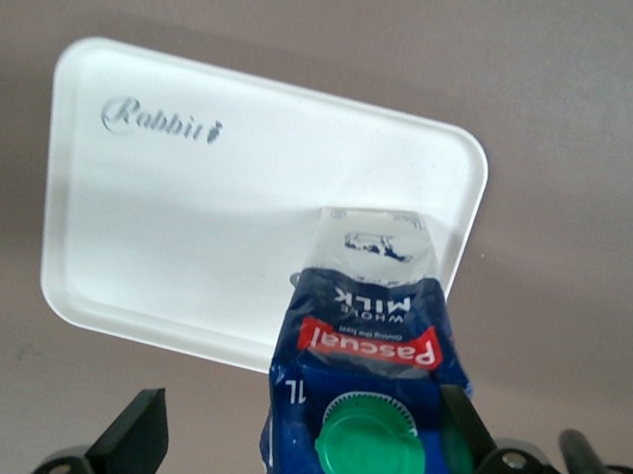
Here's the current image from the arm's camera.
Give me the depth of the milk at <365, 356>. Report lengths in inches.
6.7
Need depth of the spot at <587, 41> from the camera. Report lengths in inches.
11.4
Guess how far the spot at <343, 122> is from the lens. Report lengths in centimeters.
31.6
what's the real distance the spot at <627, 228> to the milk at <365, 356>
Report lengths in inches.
10.3
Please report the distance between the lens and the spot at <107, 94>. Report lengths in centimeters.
32.6
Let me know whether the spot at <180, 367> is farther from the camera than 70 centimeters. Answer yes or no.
no
